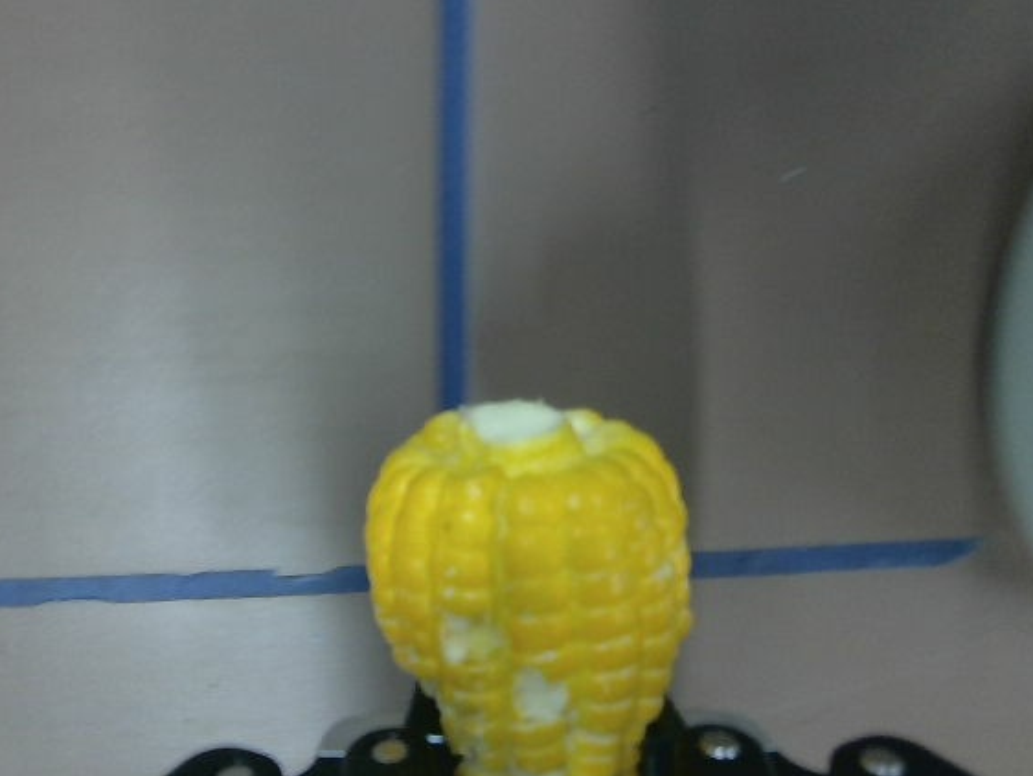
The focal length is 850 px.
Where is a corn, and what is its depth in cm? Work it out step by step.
Pixel: (530, 559)
Edges: (374, 604), (688, 604)
Apparent span = 688 - 374 = 314 px
Actual span: about 4.7 cm
Distance from the camera = focal length * actual span / apparent span = 850 * 4.7 / 314 = 12.7 cm
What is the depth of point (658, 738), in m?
0.124
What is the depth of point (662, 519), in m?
0.126
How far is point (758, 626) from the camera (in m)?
0.342
